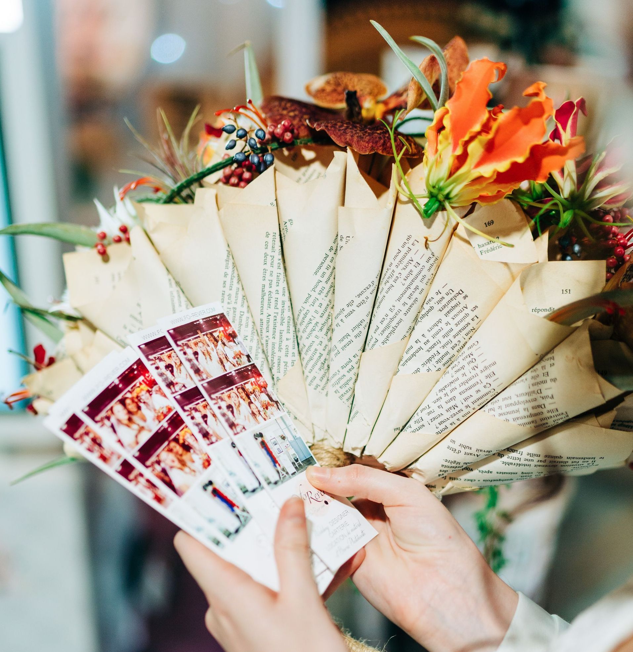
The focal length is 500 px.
Please report the distance between the lens and the point at (160, 400). Maybe 11.3 in.
What is the distance between the printed book page at (498, 352) and the rolled book page cone at (355, 286), measured point to point? My estimate is 3.5 in.
the camera and the rolled book page cone at (355, 286) less than 9.1 in apart? no
how far is it the point at (160, 400) to the point at (499, 251) roughly 8.3 in
How far from the point at (287, 468) is the point at (113, 388)? Roughly 4.4 in in a straight line.
Does the gap between the lens and the printed book page at (498, 352) exceed 20 in? no
What is the depth value of the point at (287, 468)? Estimated at 11.7 in.
How far does the point at (113, 388) lie from the point of view of this shot? The depth is 11.1 in.
